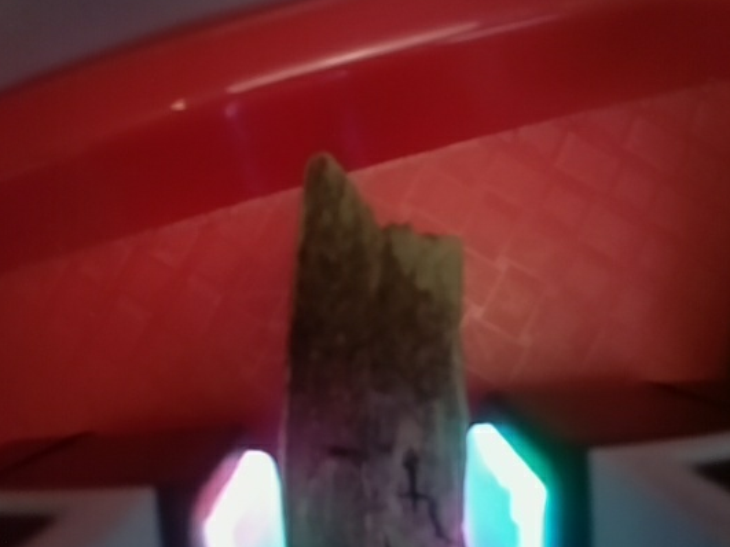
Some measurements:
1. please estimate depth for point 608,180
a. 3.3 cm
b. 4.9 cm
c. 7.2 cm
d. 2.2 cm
c.
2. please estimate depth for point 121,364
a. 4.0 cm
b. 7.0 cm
b.
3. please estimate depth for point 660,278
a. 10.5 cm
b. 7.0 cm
b.
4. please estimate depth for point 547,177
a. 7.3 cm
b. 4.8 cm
a.
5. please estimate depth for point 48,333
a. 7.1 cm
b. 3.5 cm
a.
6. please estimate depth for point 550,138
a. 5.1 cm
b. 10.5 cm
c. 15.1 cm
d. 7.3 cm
d.
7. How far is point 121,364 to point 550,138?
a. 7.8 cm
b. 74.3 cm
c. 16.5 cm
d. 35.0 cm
a.
